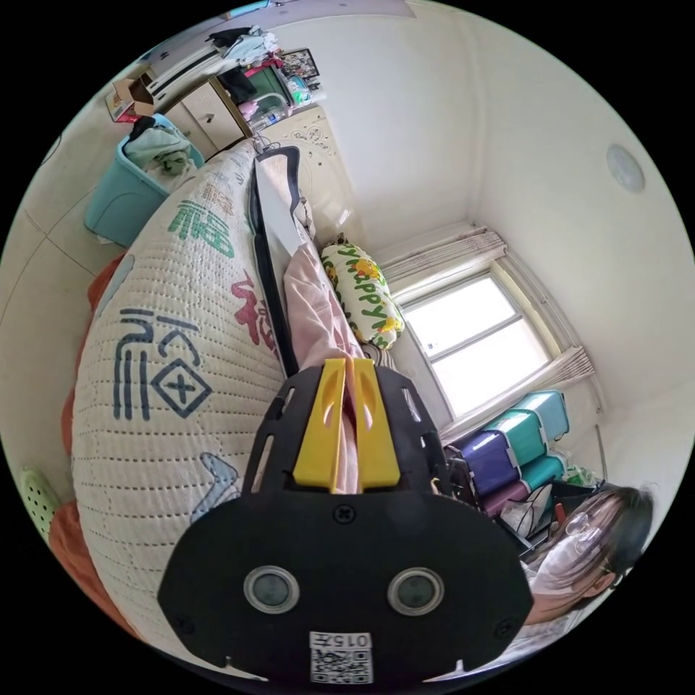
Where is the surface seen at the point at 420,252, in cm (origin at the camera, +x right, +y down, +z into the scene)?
(87.2, -125.2, 224.7)

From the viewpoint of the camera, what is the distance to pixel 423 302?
2370 millimetres

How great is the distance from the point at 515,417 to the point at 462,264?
5.819 feet

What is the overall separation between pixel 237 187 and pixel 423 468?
1.883ft

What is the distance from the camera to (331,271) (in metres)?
1.693

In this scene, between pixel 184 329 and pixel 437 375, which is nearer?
pixel 184 329

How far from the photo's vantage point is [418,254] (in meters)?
2.249

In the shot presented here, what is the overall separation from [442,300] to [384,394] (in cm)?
261.4

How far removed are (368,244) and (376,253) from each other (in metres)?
0.159

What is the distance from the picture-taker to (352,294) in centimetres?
163.3

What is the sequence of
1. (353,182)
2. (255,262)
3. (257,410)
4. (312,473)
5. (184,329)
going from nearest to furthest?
(312,473), (184,329), (257,410), (255,262), (353,182)

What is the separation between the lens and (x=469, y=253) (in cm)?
208.4

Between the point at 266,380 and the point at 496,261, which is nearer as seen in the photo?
the point at 266,380

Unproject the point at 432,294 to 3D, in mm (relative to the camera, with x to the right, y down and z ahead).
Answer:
(1026, -741, 2361)

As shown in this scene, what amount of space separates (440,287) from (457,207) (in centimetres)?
123.1

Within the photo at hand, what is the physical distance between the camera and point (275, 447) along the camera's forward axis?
69mm

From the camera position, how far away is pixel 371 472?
63 mm

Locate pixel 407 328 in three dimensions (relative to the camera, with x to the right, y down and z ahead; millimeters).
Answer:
(614, -273, 2142)

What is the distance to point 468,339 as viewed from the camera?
6.827 ft

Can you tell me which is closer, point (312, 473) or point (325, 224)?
point (312, 473)

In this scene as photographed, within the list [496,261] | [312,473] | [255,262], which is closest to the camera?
[312,473]

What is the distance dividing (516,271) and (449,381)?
174.9cm

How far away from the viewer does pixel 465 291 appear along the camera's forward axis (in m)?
2.297
